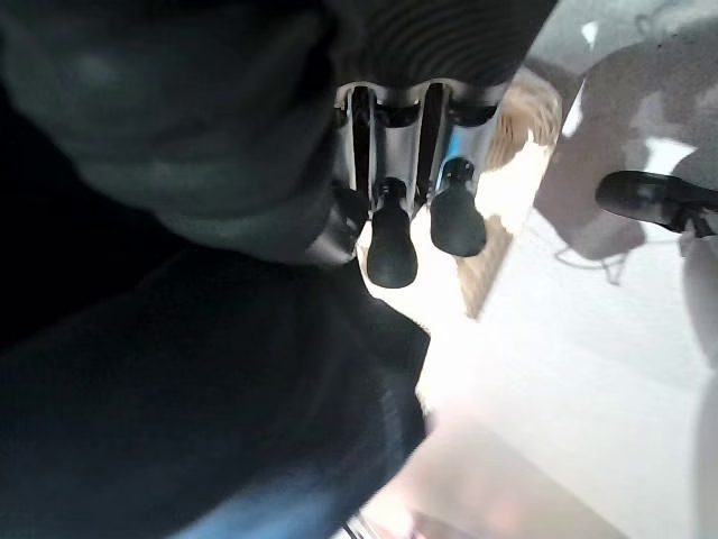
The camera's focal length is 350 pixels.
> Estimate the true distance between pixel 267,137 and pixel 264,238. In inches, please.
0.9
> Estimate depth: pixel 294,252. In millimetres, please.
84
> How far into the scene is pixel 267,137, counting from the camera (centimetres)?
6.0
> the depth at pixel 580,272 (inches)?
25.3
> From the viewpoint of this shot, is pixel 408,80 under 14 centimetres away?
Yes.
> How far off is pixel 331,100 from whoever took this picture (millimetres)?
65
